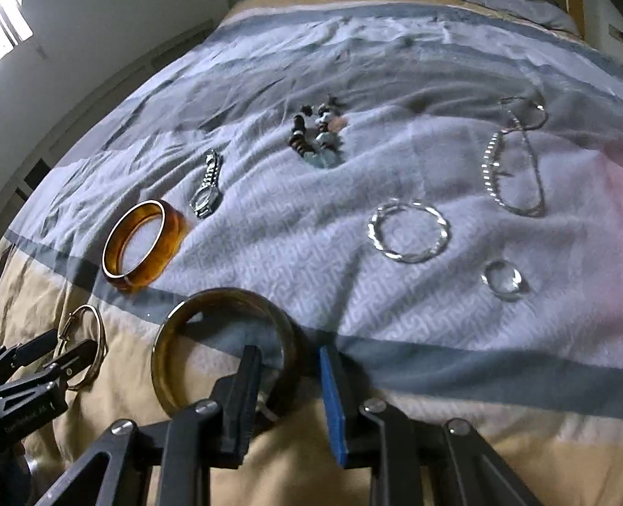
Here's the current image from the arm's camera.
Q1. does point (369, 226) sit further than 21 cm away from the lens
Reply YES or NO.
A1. NO

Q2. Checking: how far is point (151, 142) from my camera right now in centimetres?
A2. about 29.3 cm

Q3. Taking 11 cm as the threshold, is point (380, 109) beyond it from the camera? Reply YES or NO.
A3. YES

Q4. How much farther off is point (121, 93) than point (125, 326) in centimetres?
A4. about 90.1 cm

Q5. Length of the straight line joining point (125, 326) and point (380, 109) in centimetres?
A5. about 24.2 cm

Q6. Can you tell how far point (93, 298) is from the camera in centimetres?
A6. about 17.1 cm

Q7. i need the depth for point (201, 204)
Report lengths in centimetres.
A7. about 18.7 cm

